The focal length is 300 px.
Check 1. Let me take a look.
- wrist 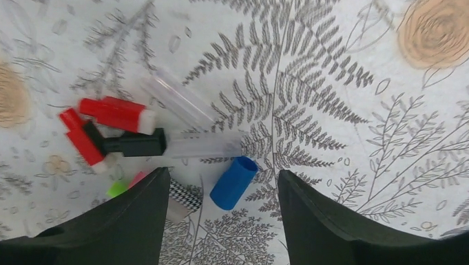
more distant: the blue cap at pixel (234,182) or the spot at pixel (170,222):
spot at pixel (170,222)
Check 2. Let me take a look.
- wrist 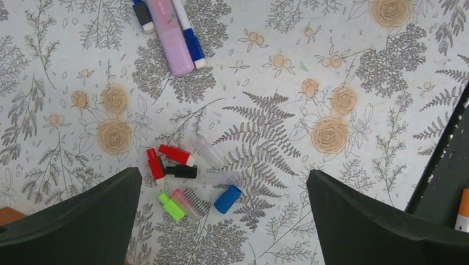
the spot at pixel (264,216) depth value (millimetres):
336
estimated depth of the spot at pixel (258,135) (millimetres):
326
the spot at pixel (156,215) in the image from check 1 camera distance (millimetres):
118
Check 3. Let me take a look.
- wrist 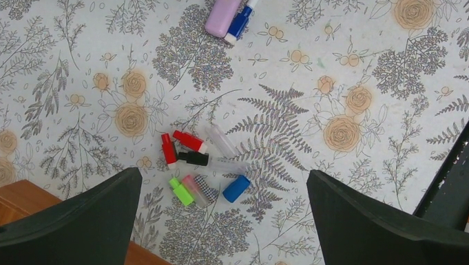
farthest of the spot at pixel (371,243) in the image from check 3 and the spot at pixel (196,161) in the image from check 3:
spot at pixel (196,161) in the image from check 3
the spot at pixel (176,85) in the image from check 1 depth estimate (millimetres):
157
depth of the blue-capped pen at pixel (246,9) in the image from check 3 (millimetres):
311
